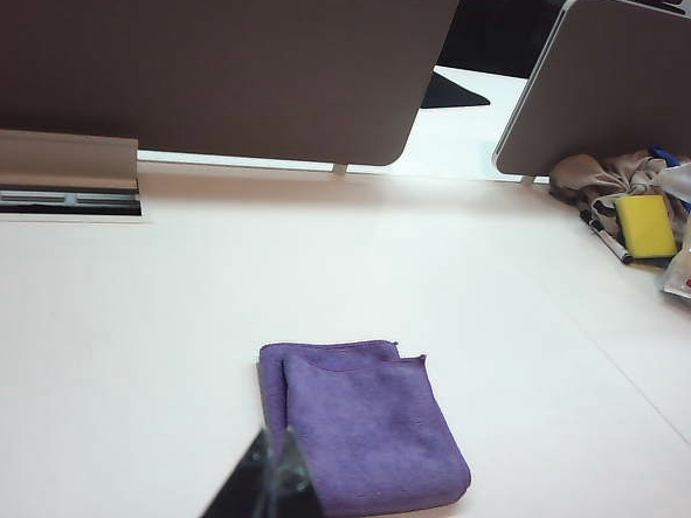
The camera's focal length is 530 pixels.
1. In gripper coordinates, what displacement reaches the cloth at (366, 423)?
right: 41 millimetres, then down: 282 millimetres, then forward: 259 millimetres
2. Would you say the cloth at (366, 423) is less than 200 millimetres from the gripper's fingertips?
no
